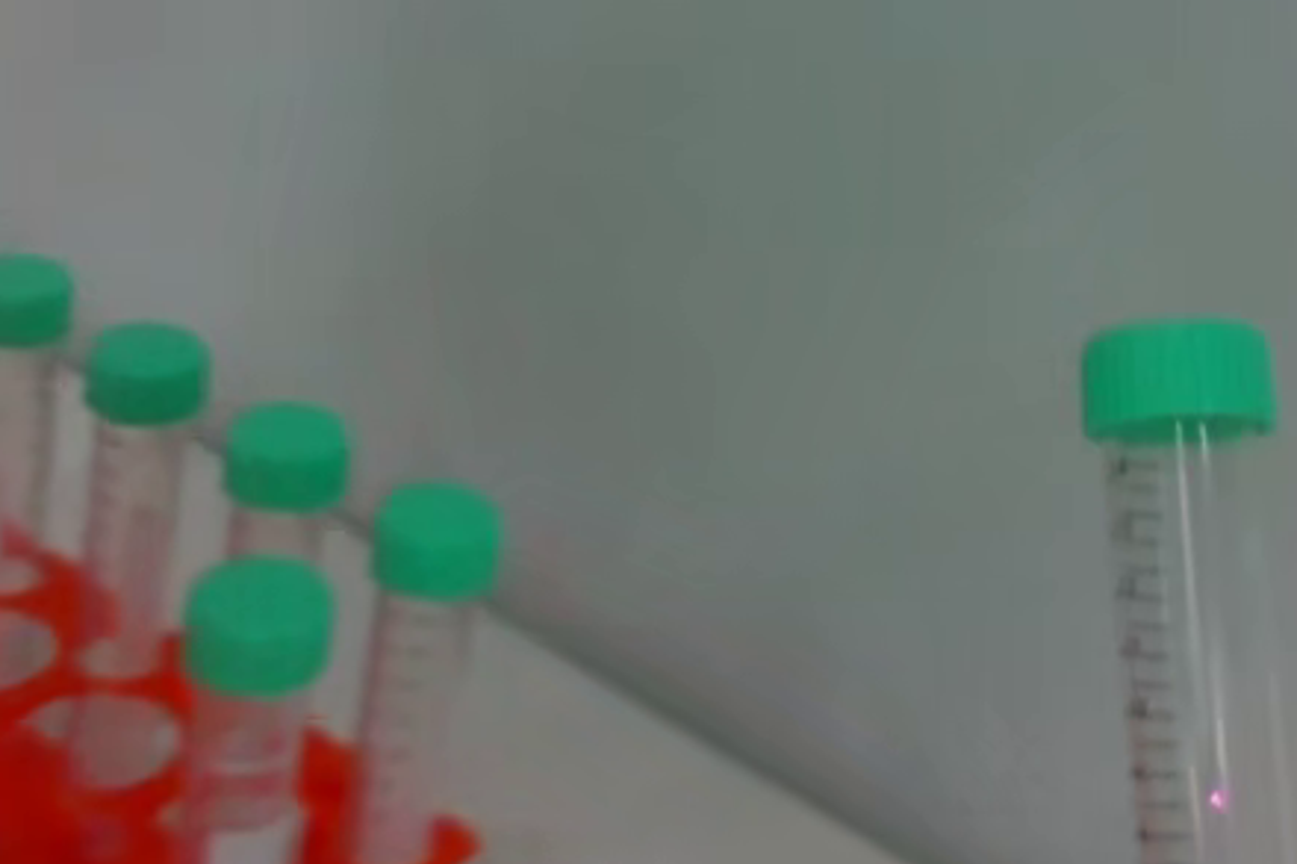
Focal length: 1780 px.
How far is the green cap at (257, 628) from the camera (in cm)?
27.2
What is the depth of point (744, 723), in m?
0.47
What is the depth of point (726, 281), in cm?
45.0
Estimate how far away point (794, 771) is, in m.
0.47
